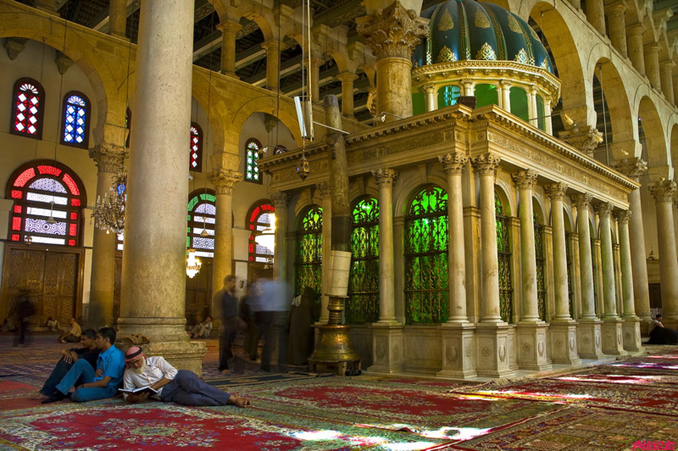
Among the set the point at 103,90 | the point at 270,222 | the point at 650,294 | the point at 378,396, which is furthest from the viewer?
the point at 650,294

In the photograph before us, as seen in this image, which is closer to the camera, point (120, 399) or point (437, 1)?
point (120, 399)

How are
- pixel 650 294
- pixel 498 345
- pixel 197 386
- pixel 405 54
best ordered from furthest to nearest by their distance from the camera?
1. pixel 650 294
2. pixel 405 54
3. pixel 498 345
4. pixel 197 386

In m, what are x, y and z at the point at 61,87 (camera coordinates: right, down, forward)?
(-9.29, -4.62, 19.95)

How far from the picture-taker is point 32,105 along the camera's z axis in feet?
64.0

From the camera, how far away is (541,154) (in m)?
10.9

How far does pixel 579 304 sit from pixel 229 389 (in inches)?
331

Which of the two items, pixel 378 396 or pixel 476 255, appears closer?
pixel 378 396

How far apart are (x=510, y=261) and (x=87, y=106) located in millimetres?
16363

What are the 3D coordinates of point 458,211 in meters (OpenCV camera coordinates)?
(1.83, -0.21, 9.12)

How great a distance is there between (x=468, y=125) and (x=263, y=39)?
15.2 meters

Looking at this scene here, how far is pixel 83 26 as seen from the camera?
1424 cm

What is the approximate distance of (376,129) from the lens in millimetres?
9875

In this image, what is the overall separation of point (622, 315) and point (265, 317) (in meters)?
9.34

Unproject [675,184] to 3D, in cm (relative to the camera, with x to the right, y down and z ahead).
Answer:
(1195, -147, 2119)

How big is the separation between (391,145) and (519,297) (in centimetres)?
347

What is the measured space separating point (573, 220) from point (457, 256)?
496 centimetres

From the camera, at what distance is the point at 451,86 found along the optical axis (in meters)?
12.1

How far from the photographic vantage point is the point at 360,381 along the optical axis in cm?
836

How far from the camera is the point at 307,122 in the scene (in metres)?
9.88

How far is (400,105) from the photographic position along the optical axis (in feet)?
35.9

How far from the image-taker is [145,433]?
446 centimetres
